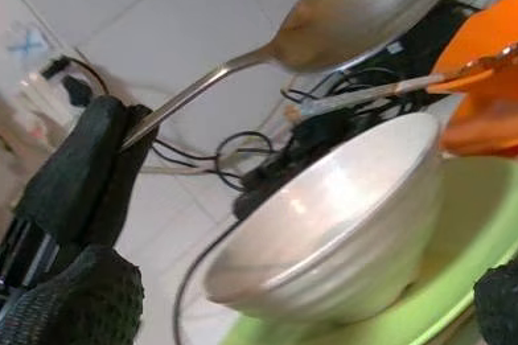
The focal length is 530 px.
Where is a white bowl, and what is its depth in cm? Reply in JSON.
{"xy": [331, 249], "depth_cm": 21.5}
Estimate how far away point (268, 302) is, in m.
0.236
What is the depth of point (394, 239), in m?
0.229
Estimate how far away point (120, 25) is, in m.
0.755
